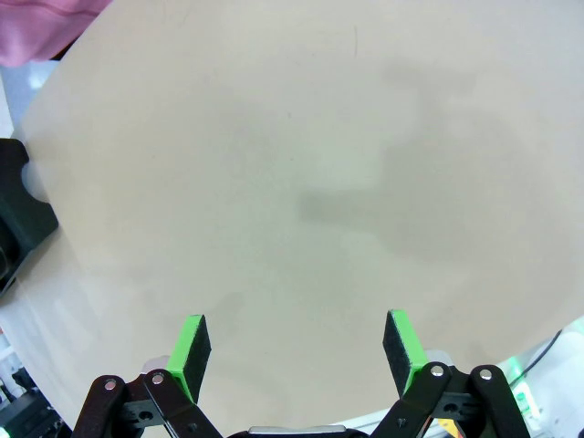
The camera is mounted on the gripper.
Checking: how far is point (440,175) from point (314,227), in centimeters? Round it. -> 13 cm
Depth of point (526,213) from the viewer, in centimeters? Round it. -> 26 cm
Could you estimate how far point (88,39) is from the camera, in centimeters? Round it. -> 32 cm
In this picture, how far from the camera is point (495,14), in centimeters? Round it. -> 22 cm
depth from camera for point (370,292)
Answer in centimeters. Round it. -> 31 cm
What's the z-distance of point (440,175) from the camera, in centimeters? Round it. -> 27 cm
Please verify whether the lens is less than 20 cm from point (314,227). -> No
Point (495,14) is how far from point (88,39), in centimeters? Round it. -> 46 cm
